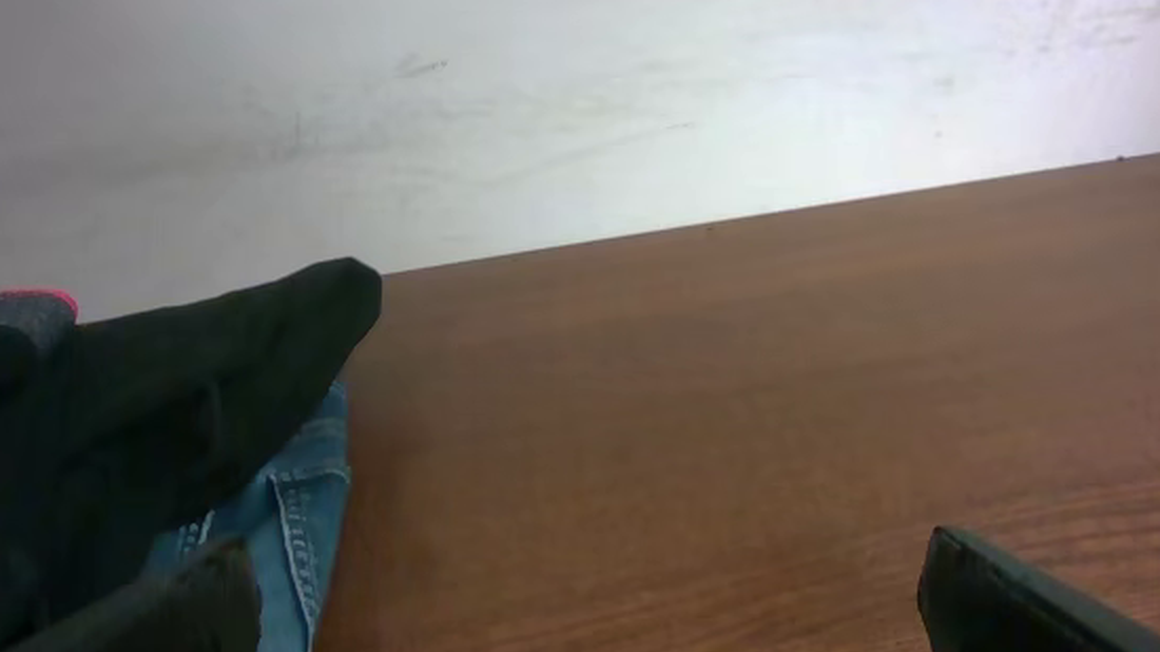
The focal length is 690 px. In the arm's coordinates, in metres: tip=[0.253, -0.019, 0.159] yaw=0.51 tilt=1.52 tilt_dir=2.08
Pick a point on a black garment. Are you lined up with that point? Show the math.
Black garment: at (74, 461)
Where the gripper would land if it went straight down: below the image
Gap right in the image ≈ -0.196 m
Gap up in the image ≈ 0.123 m
Image right, in the arm's axes = (cos(yaw), sin(yaw)) = (cos(0.51), sin(0.51)) = (0.873, 0.488)
Image up, in the arm's axes = (-sin(yaw), cos(yaw)) = (-0.488, 0.873)
Move = gap right × image right + gap up × image up = -0.196 × (0.873, 0.488) + 0.123 × (-0.488, 0.873) = (-0.231, 0.012) m
Target = tip + move = (0.253, -0.019) + (-0.231, 0.012) = (0.022, -0.007) m
Distance to move = √((-0.231)² + 0.012²) = 0.231 m
Lined up (within 0.02 m)? 0.231 ≥ 0.02, so no
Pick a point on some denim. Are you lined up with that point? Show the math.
Denim: at (285, 513)
Where the gripper would land if it went straight down: below the image
Gap right in the image ≈ -0.158 m
Gap up in the image ≈ 0.168 m
Image right, in the arm's axes = (cos(yaw), sin(yaw)) = (cos(0.51), sin(0.51)) = (0.873, 0.488)
Image up, in the arm's axes = (-sin(yaw), cos(yaw)) = (-0.488, 0.873)
Move = gap right × image right + gap up × image up = -0.158 × (0.873, 0.488) + 0.168 × (-0.488, 0.873) = (-0.220, 0.070) m
Target = tip + move = (0.253, -0.019) + (-0.220, 0.070) = (0.033, 0.051) m
Distance to move = √((-0.220)² + 0.070²) = 0.231 m
Lined up (within 0.02 m)? 0.231 ≥ 0.02, so no
